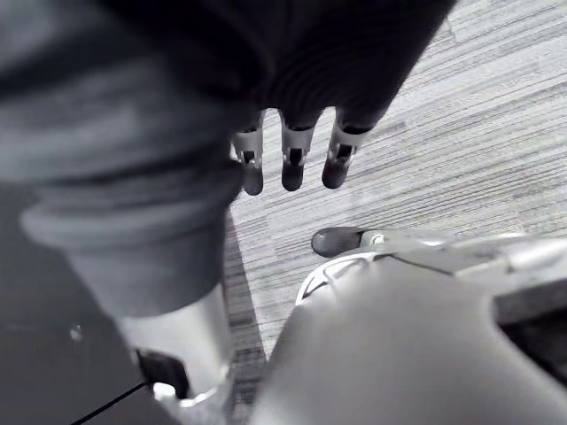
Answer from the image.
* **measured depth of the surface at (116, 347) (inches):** 12.3
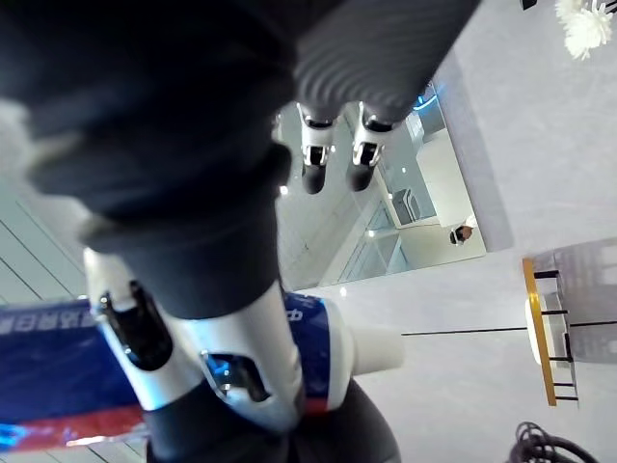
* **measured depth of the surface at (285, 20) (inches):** 2.0
